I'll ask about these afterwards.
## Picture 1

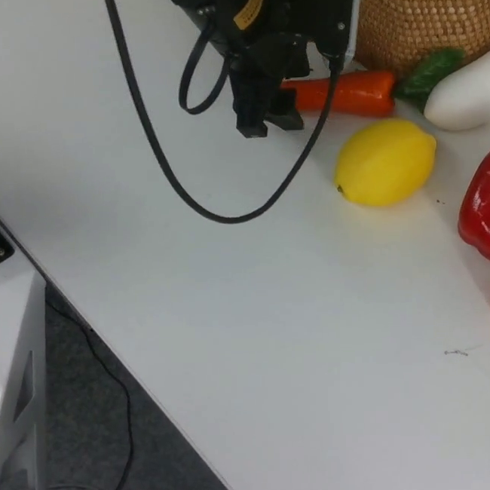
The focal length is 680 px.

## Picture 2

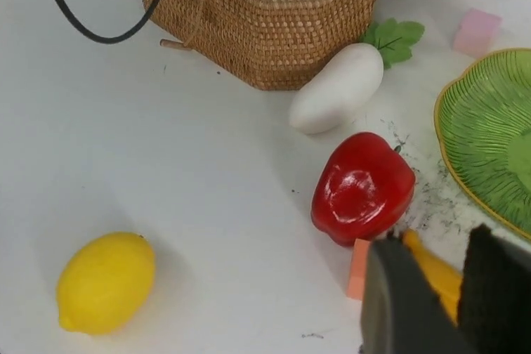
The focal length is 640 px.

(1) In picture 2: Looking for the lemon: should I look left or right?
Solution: Left
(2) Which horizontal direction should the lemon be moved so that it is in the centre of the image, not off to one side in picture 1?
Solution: Left
